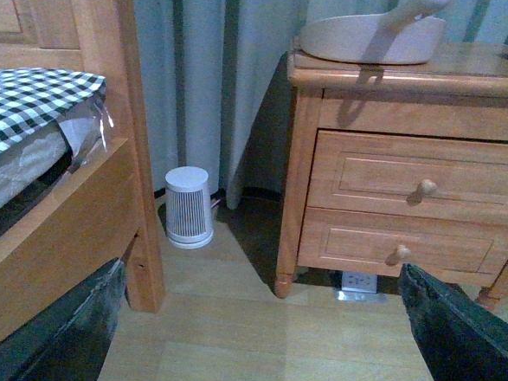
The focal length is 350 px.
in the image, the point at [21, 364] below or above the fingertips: below
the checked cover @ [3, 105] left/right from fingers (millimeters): left: 229
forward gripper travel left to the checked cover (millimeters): 253
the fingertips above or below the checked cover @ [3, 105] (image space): below
